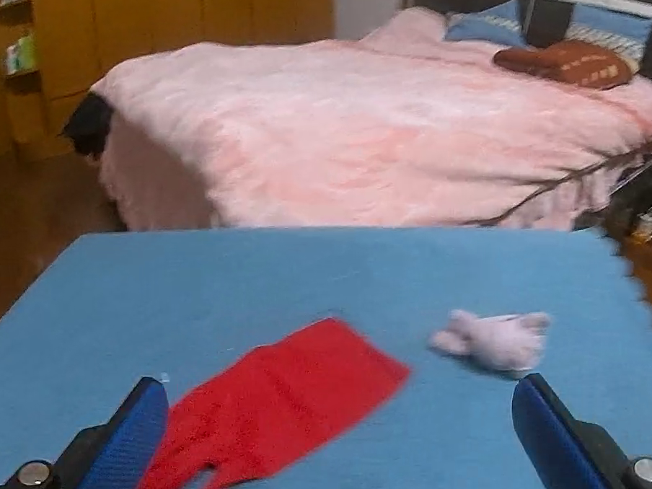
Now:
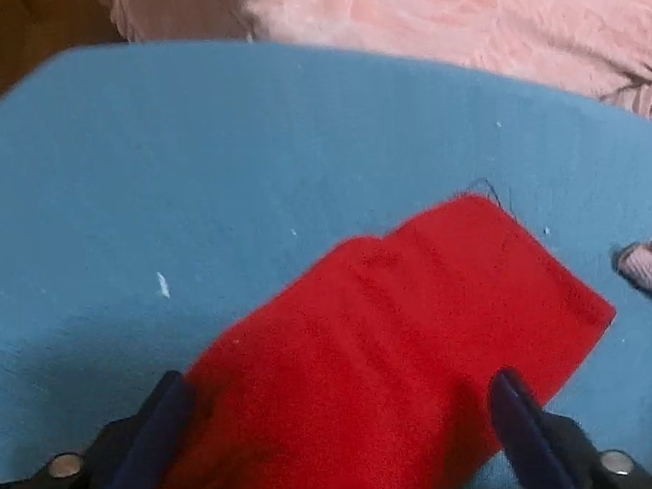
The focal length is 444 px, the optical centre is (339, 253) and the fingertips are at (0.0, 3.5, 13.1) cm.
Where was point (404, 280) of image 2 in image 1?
[283, 365]
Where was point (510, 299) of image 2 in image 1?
[339, 370]
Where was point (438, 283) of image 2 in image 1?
[296, 365]
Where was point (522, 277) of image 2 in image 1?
[351, 359]
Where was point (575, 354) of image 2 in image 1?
[382, 395]
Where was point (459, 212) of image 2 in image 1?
[318, 328]
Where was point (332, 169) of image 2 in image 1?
[249, 310]
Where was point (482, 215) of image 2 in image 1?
[331, 329]
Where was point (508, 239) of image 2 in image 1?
[343, 340]
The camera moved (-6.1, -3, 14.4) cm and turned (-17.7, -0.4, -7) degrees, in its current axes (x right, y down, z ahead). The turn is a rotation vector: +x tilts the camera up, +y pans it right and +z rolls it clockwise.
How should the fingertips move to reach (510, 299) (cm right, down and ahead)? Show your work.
In image 1: (339, 370)
Lens distortion: small
Corrected for the turn = (339, 370) rotated by (17.7, 0.4, 7) degrees = (337, 230)
Parallax in x = 337 − 510 = -173 px
Pixels from centre = 337 − 339 = -2 px
Depth = (focal length × move right − pixels from centre × move ahead) ÷ parallax = (444 × (-6.1) − (-2) × 14.4) ÷ (-173) = (-2708.4 − (-28.8)) ÷ (-173) = -2679.6 ÷ (-173) = 15.5 cm
Right of the camera ≈ 6.3 cm
Down from the camera ≈ 1.7 cm
From the fingertips = (right, down, depth) − fingertips = (6.3, 1.7, 15.5) − (0.0, 3.5, 13.1) = (6.3, -1.8, 2.4) cm
If I closed now, would that point be between the fingertips? no
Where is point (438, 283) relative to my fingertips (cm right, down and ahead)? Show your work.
In image 1: (296, 365)
Lens distortion: small
Corrected for the turn = (296, 365) rotated by (17.7, 0.4, 7) degrees = (296, 220)
Parallax in x = 296 − 438 = -142 px
Pixels from centre = 296 − 339 = -43 px
Depth = (focal length × move right − pixels from centre × move ahead) ÷ parallax = (444 × (-6.1) − (-43) × 14.4) ÷ (-142) = (-2708.4 − (-619.2)) ÷ (-142) = -2089.2 ÷ (-142) = 14.7 cm
Right of the camera = (x − centre x) × depth ÷ focal length = (438 − 339) × 14.7 ÷ 444 = 3.3 cm
Down from the camera = (y − centre y) × depth ÷ focal length = (283 − 253) × 14.7 ÷ 444 = 1.0 cm
From the fingertips = (right, down, depth) − fingertips = (3.3, 1.0, 14.7) − (0.0, 3.5, 13.1) = (3.3, -2.5, 1.6) cm
If I closed now, would that point be between the fingertips? no
